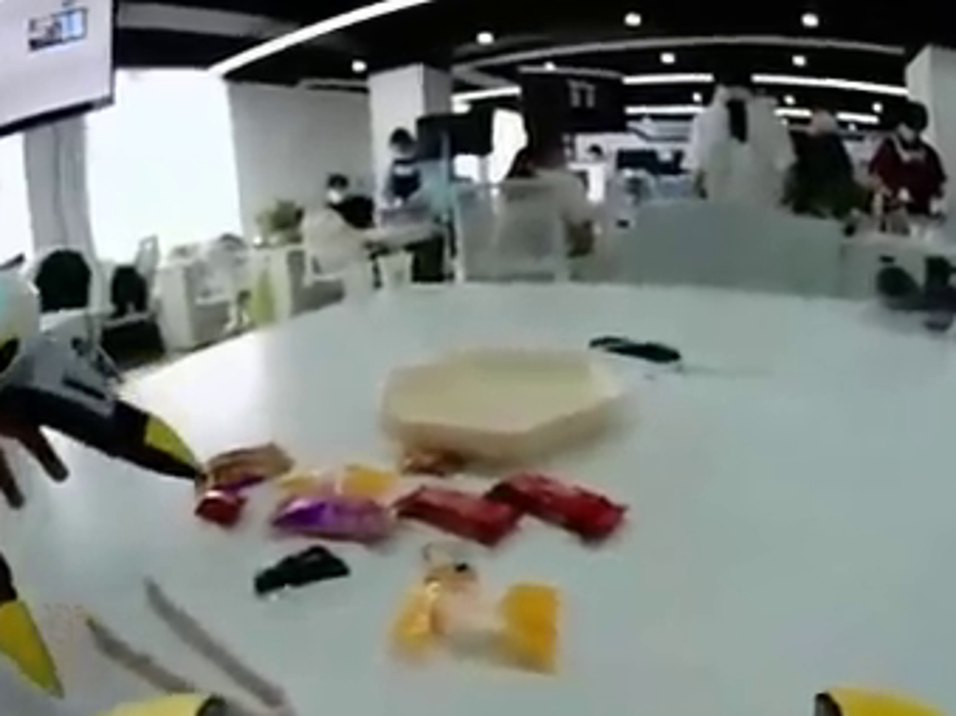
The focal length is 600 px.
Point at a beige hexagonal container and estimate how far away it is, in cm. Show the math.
Pixel: (506, 407)
Edges: (382, 407), (619, 407)
Apparent span = 619 - 382 = 237 px
True span ≈ 20.4 cm
Depth = focal length × true span / apparent span = 600 × 20.4 / 237 = 51.6 cm
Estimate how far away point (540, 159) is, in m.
2.47
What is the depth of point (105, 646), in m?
0.25
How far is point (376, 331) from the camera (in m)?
0.91
